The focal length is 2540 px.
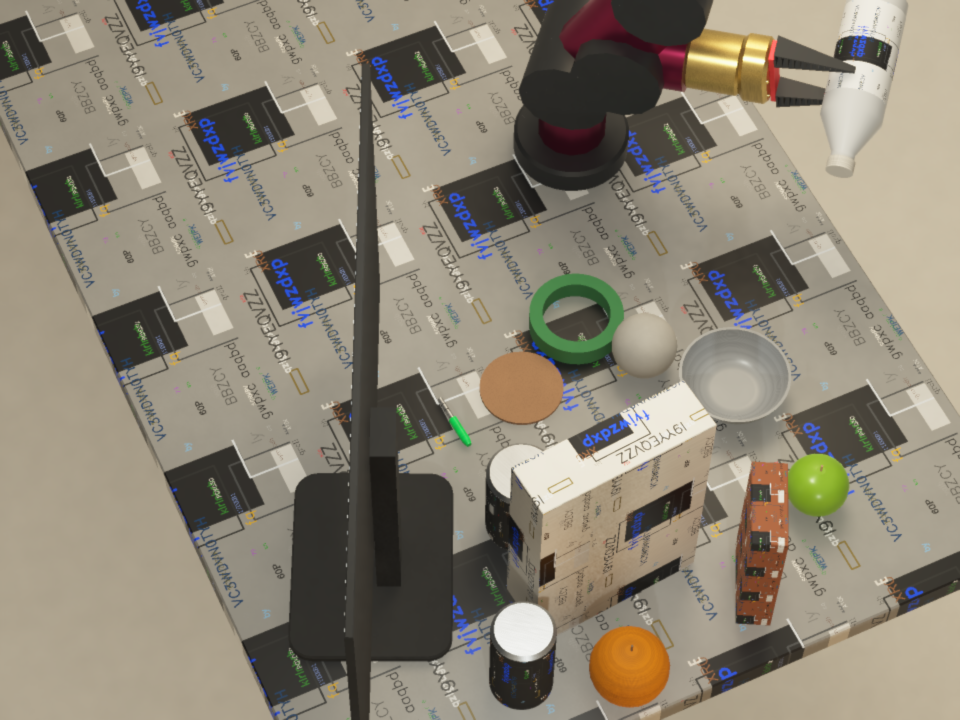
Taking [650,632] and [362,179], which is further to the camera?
[650,632]

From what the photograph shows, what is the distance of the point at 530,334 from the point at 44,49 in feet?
2.319

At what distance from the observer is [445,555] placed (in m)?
2.678

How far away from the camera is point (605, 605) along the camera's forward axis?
8.679ft

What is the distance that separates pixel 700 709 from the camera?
329.1 cm

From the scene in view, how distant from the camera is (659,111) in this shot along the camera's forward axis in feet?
9.871

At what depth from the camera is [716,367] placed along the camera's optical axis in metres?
2.813

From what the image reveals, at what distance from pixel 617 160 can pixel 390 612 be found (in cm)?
62.5

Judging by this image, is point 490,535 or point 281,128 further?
point 281,128

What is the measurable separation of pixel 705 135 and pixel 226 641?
93.8 cm

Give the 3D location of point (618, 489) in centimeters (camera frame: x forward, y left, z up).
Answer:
(243.9, -13.3, -12.4)

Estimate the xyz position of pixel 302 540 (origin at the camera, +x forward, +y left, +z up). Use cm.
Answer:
(268.6, 18.8, -19.1)

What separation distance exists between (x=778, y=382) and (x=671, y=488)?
1.088 feet

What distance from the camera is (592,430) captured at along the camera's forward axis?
8.004 feet

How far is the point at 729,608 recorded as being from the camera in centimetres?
265.8

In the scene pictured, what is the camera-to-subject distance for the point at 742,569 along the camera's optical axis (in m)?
2.593

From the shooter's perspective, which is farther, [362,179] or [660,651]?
[660,651]

